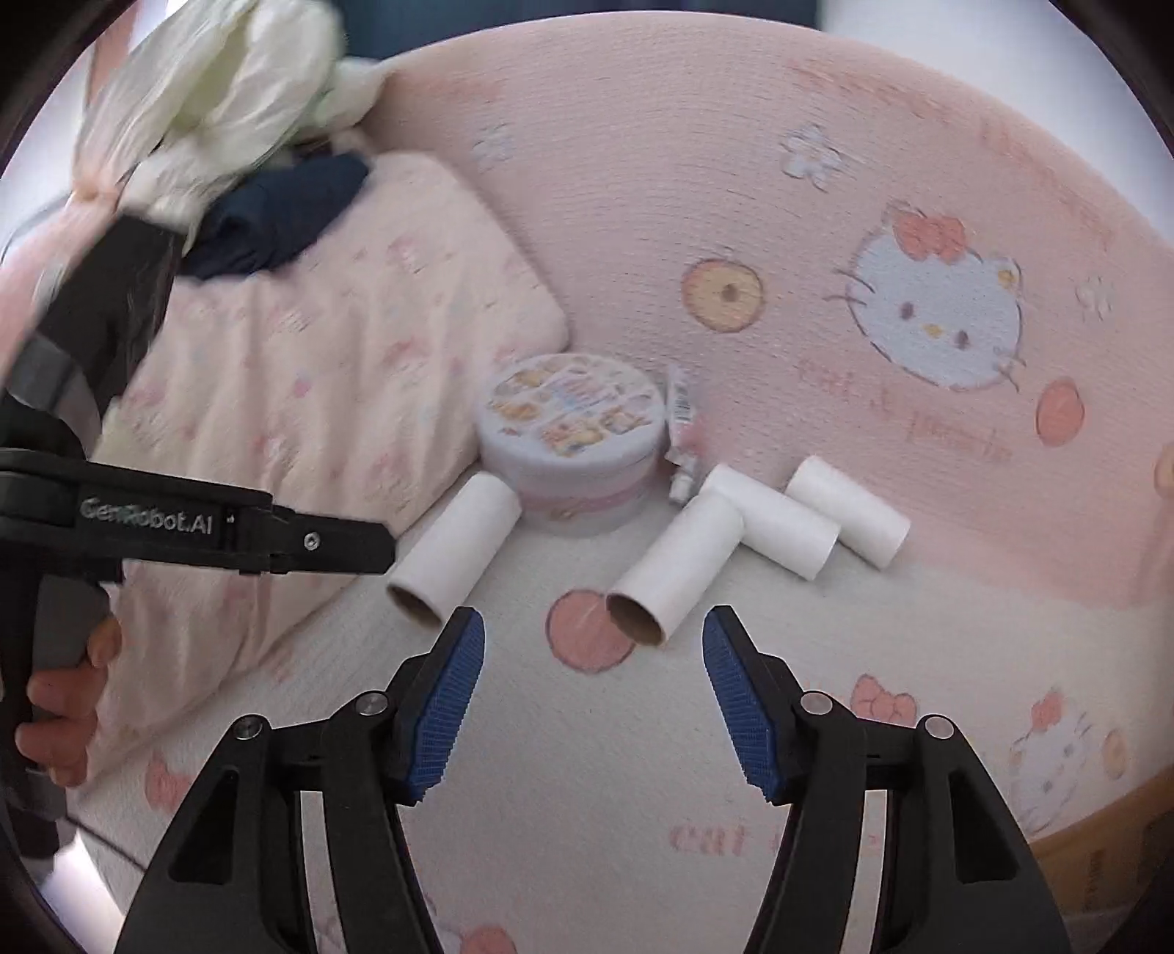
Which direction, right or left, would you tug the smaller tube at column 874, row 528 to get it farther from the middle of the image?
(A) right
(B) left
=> (A)
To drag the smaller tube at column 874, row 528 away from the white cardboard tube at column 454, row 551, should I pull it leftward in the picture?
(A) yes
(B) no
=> (B)
